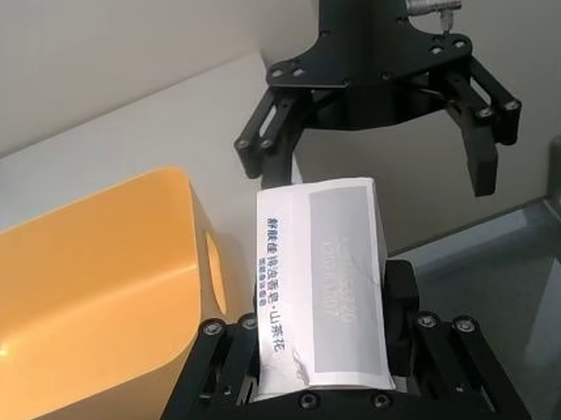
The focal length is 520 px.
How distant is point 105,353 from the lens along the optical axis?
0.493 metres

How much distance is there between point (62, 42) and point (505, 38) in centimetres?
74.4

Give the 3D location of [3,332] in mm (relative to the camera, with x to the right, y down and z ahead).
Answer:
(-283, 126, 539)

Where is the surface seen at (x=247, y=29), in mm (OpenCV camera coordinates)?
(-51, -284, 821)

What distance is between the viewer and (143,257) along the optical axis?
1.691 feet

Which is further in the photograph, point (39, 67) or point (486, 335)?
point (486, 335)

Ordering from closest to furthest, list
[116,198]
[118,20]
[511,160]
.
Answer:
[116,198], [118,20], [511,160]

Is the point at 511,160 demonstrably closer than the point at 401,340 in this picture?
No

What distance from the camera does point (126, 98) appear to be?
870mm

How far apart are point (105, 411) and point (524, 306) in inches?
42.67

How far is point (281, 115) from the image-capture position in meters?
0.215

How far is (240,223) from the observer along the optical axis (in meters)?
0.571

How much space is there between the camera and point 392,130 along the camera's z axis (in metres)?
1.007

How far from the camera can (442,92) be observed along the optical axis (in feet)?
0.694

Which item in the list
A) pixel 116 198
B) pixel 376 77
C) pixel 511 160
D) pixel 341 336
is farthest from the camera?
pixel 511 160

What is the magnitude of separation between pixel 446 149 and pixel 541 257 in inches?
16.79

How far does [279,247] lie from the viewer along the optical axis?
0.157 metres

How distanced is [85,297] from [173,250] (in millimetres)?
108

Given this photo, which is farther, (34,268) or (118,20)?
(118,20)

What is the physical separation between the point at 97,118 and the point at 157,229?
1.514 ft

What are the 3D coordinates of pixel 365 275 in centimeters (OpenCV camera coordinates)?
(2.5, 1.9, 14.7)

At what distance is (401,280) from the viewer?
153 mm
